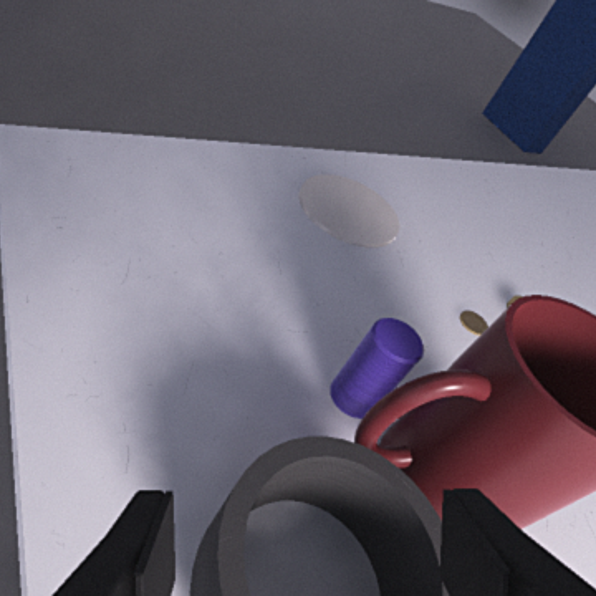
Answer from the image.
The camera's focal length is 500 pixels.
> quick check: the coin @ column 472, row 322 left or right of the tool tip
right
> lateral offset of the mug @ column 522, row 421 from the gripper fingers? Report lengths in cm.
right by 8.4 cm
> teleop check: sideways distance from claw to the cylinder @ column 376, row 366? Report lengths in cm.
right by 4.5 cm
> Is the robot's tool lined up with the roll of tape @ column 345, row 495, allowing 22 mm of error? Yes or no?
no
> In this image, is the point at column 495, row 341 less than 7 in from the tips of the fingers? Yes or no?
yes
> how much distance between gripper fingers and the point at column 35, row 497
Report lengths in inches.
5.3 in
